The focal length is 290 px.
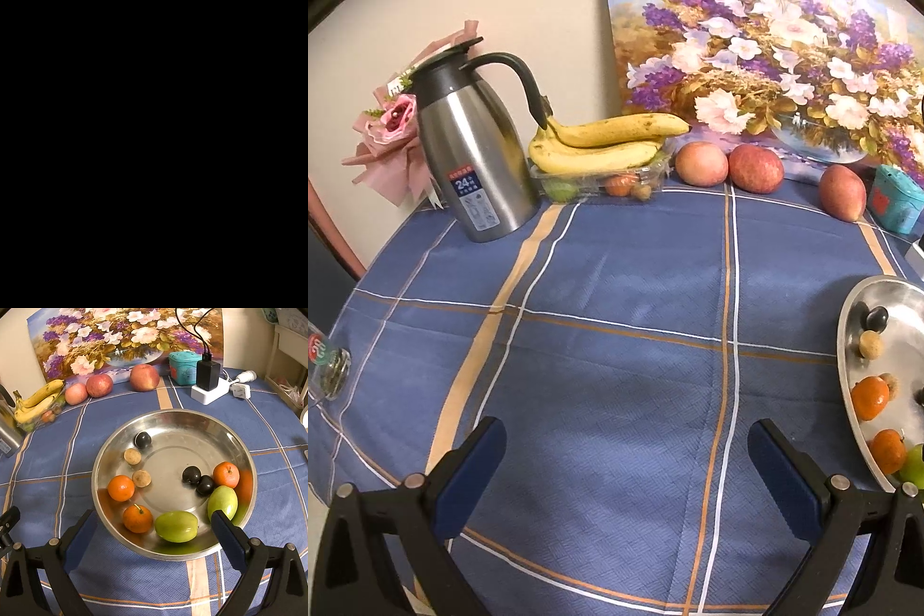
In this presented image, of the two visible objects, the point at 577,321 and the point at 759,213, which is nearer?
the point at 577,321

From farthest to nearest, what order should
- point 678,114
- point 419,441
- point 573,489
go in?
point 678,114 > point 419,441 > point 573,489

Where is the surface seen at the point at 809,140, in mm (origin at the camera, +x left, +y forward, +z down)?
(-282, 308, -258)

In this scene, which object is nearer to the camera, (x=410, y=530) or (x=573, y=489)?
(x=410, y=530)

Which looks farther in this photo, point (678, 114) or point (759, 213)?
point (678, 114)

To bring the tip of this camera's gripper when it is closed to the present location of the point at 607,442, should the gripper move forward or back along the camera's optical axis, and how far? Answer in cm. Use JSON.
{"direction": "forward", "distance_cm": 6.4}

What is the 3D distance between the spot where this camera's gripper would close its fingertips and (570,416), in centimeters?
9.5

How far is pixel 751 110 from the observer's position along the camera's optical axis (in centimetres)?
31.2

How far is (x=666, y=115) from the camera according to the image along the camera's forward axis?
0.304m

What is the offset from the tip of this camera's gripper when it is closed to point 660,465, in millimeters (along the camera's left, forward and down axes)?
(-27, 49, 61)

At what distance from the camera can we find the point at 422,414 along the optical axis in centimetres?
22.4

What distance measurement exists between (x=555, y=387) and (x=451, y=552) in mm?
176

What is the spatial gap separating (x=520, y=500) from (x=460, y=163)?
34.6 cm

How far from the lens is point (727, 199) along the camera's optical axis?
0.336 metres

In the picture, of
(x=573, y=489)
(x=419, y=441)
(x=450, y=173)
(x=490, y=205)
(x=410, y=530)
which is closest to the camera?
(x=410, y=530)

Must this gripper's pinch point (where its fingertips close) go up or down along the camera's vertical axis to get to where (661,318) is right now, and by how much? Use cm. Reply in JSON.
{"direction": "up", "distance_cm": 3.7}

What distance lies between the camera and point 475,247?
0.361m

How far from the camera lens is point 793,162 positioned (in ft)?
1.128

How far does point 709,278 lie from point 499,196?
10.57 inches

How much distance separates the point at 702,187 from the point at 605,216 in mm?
140

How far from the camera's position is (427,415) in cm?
22.3

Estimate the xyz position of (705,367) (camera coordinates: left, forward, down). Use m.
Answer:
(-0.070, 0.214, 0.045)

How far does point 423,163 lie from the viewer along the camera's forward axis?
0.364 m

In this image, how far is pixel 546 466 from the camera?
0.186 metres

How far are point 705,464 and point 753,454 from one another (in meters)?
0.093

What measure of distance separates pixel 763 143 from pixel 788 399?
36.4cm

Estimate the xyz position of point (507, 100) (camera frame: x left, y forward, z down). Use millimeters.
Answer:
(205, 417, -395)
